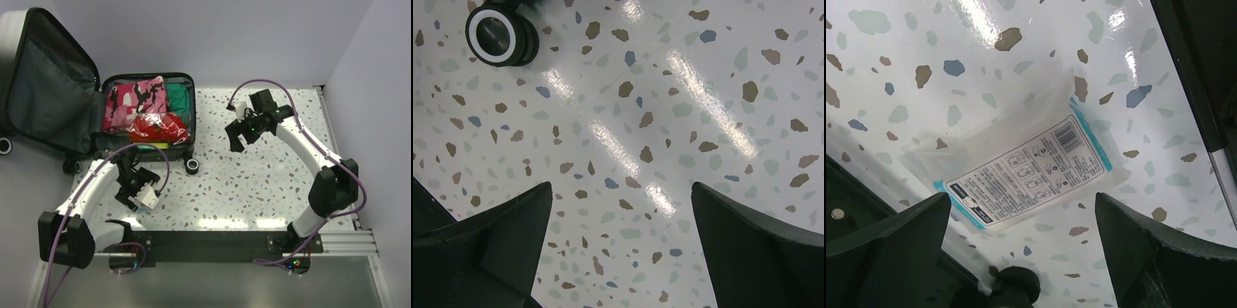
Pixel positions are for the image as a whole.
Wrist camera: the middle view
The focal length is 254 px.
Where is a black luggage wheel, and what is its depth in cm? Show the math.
Position in the image: (500, 32)
Opposite edges: (465, 33), (536, 33)
Size in pixels = 536 - 465 = 71 px
Real size: about 6.8 cm
Distance from the camera = focal length * real size / size in pixels = 254 * 6.8 / 71 = 24.3 cm
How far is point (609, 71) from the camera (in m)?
0.28
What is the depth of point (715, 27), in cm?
24.9
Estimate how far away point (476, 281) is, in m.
0.07
